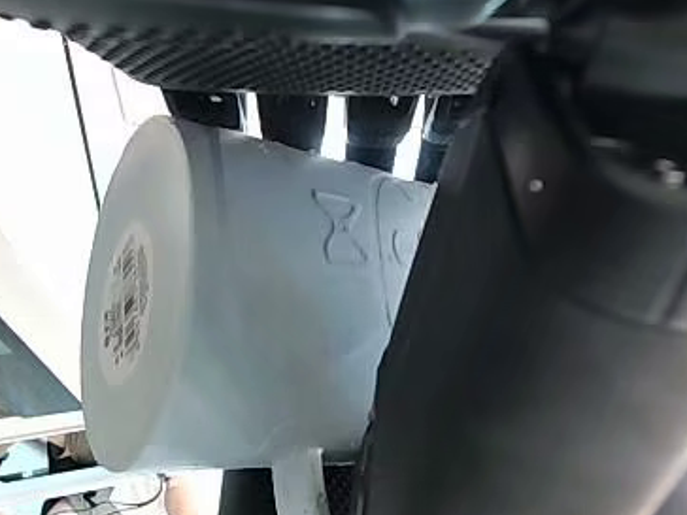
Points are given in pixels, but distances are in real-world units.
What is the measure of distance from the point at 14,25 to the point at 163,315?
43.5 cm

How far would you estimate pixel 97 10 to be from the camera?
5.5 cm

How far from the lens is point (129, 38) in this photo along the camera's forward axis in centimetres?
6.8

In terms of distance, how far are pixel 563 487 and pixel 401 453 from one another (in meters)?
0.016

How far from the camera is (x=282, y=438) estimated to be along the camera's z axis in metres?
0.091

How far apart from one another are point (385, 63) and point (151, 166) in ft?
0.159

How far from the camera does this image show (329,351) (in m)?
0.094

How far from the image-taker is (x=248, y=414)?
8.9cm

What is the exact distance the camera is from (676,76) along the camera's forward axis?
0.156 feet

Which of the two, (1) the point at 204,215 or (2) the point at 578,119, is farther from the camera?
(1) the point at 204,215

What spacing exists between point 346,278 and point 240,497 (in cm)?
4.7

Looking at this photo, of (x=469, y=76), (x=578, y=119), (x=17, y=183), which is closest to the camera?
(x=578, y=119)

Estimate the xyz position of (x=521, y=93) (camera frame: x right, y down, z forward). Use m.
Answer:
(0.016, -0.015, 0.050)

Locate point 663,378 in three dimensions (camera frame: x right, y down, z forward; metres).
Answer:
(0.028, 0.010, 0.049)

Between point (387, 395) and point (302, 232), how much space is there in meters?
0.041

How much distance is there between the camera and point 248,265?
9.1 cm

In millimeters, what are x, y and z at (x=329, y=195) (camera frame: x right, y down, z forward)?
(-2, -12, 103)

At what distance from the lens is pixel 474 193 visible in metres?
0.053

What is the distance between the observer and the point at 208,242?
8.8 cm

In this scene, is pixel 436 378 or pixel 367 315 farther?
pixel 367 315

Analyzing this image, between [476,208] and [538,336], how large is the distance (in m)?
0.013

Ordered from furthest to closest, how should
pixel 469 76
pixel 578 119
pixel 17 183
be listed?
pixel 17 183, pixel 469 76, pixel 578 119

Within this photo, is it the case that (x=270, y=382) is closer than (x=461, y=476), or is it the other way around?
(x=461, y=476)
